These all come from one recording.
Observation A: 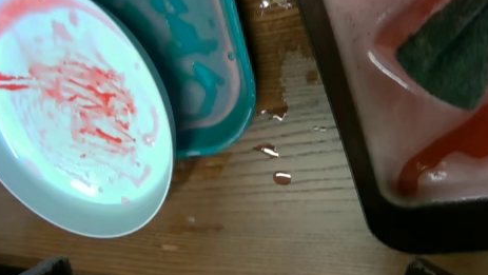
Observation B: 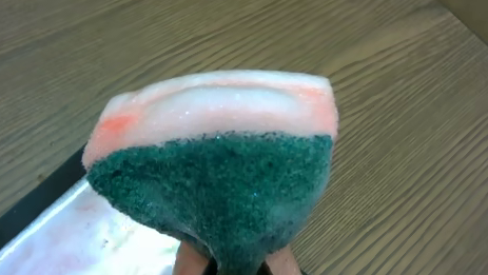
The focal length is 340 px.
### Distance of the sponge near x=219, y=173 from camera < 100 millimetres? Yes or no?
Yes.

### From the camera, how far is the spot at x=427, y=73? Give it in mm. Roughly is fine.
It's roughly 438 millimetres from the lens.

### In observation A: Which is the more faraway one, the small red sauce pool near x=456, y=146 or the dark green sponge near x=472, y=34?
The small red sauce pool, by depth.

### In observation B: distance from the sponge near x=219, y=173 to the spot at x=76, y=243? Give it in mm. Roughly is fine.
I get 269 millimetres.

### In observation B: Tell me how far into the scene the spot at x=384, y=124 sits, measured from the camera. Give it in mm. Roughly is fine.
Close to 396 millimetres.

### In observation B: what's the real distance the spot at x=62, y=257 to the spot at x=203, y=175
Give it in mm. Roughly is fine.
269 millimetres or so.

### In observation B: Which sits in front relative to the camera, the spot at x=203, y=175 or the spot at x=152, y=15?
The spot at x=203, y=175 is the nearer one.

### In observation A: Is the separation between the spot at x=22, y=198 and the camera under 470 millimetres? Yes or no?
Yes.

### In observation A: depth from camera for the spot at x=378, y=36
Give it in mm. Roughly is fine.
The depth is 170 millimetres.

